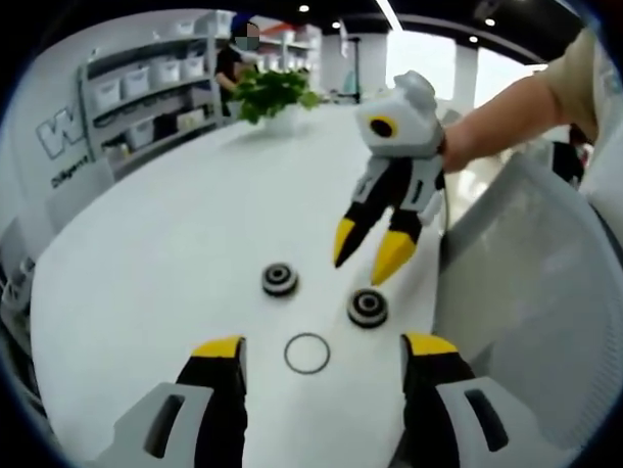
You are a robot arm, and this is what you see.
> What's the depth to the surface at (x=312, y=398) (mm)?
154 mm
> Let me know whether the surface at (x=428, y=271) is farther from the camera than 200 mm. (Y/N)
Y
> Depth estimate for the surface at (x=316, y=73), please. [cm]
352.6 cm
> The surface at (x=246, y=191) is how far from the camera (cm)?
44.7 cm
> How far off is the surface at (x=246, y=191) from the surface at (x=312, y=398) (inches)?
15.8 in
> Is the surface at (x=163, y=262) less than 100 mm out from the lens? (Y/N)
N
